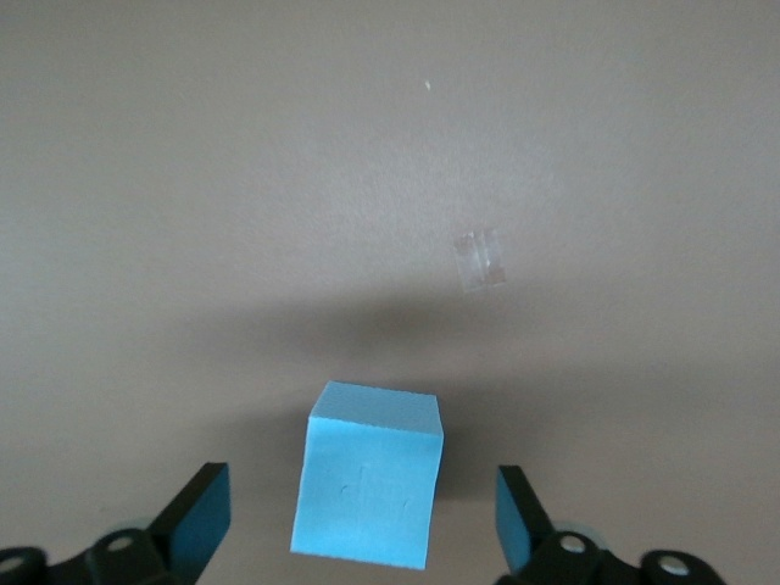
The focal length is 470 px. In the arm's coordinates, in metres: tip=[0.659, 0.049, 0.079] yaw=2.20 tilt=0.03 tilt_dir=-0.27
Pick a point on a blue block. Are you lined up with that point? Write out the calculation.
Blue block: at (366, 478)
Where the gripper would land: (372, 429)
Offset right in the picture ≈ -0.003 m
Offset up in the picture ≈ -0.023 m
Picture right, in the arm's axes = (cos(yaw), sin(yaw)) = (cos(2.20), sin(2.20)) = (-0.589, 0.808)
Picture up, in the arm's axes = (-sin(yaw), cos(yaw)) = (-0.808, -0.589)
Move = offset right * picture right + offset up * picture up = -0.003 * (-0.589, 0.808) + (-0.023) * (-0.808, -0.589) = (0.020, 0.011) m
Goal = tip + move = (0.659, 0.049) + (0.020, 0.011) = (0.679, 0.060) m
Length of the move = sqrt(0.020^2 + 0.011^2) = 0.023 m
Lined up (within 0.02 m)? 0.023 >= 0.02, so no
